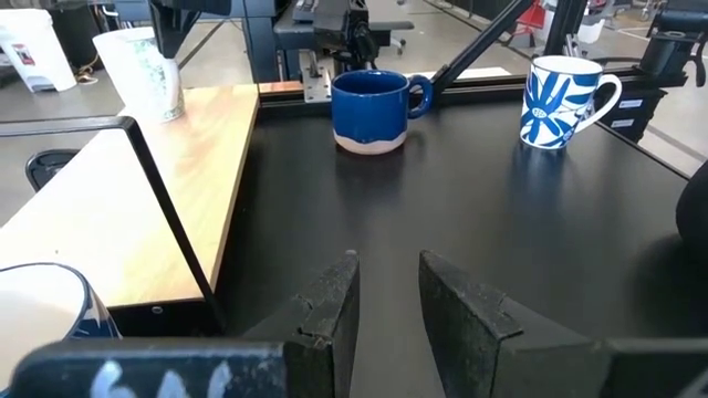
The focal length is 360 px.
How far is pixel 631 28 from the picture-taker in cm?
376.8

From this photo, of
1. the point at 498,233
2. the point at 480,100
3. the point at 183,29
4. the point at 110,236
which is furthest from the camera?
the point at 480,100

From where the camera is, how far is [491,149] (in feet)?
1.614

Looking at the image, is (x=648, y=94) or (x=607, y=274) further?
(x=648, y=94)

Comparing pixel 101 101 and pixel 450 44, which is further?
pixel 450 44

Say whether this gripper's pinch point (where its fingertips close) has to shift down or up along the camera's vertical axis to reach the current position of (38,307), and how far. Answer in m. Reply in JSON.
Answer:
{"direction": "down", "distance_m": 0.031}

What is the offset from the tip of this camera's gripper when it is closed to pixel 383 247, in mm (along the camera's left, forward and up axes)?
(-15, 236, -24)

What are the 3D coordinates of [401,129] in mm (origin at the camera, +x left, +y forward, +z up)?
(-59, 485, 98)

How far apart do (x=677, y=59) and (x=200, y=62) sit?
12.631ft

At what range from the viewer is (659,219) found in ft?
1.206

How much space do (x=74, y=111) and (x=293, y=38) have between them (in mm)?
3048

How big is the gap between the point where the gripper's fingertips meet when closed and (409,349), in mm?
177

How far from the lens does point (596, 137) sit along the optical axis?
0.516 meters

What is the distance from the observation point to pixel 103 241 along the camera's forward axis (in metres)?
0.294

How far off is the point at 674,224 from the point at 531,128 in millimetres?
195

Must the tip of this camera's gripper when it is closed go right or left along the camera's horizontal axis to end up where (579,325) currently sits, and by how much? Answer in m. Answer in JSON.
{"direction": "right", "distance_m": 0.160}

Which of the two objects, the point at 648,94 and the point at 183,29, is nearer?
the point at 183,29

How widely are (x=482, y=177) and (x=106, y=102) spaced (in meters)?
3.646

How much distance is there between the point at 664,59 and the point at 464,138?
0.480 metres

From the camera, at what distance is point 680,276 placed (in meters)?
0.307

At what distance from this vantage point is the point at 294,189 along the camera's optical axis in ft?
1.400

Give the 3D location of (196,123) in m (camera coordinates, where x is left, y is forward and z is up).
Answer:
(0.215, 0.477, 0.106)

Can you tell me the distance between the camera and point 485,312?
0.221ft

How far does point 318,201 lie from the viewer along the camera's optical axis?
1.330 ft

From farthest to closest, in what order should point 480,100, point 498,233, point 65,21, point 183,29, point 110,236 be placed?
point 65,21
point 480,100
point 183,29
point 498,233
point 110,236

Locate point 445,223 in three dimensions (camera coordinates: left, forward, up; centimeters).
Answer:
(-9.1, 37.0, -2.2)

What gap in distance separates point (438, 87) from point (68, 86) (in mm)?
4121
